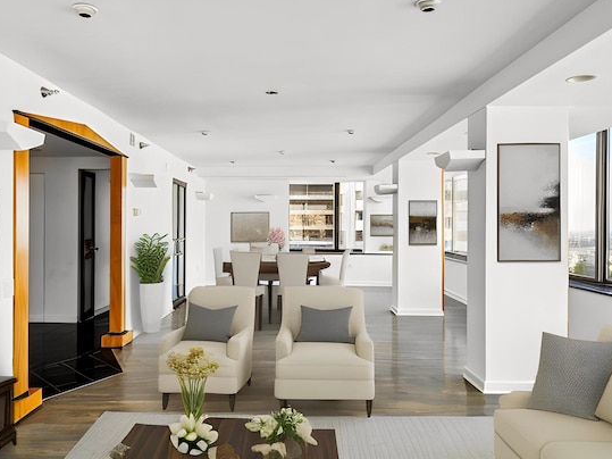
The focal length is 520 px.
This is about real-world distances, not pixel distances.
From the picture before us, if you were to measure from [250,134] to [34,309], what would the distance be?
4158 millimetres

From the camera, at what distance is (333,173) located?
11464 millimetres

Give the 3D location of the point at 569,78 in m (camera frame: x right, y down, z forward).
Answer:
(1.85, -1.06, 3.74)

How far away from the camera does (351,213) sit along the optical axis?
39.9ft

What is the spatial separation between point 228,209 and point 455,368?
7.46 meters

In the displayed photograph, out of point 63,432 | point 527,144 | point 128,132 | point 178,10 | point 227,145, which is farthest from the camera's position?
point 227,145

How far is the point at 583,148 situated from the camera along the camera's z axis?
6450mm

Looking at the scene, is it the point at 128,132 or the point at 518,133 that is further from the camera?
the point at 128,132

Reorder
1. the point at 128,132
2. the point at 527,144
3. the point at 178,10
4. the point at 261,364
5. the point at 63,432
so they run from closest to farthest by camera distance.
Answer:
the point at 178,10 → the point at 63,432 → the point at 527,144 → the point at 261,364 → the point at 128,132

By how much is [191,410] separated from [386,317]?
5799 mm

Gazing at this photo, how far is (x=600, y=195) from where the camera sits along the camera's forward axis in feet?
20.2

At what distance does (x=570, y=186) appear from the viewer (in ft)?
21.8

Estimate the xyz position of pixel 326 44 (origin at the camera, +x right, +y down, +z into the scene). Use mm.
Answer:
(142, -1297, 3660)

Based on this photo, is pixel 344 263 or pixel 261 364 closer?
pixel 261 364

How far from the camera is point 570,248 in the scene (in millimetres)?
6716

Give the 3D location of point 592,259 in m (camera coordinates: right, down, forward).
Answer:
(3.39, 0.36, 6.31)

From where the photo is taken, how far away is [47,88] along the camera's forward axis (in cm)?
437

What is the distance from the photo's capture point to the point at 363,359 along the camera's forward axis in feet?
13.2

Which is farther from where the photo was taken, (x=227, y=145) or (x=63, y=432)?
(x=227, y=145)

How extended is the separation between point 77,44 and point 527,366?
4.45 metres

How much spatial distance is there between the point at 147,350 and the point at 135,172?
236 centimetres

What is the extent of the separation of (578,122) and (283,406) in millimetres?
3889

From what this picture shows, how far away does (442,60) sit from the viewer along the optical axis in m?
4.03
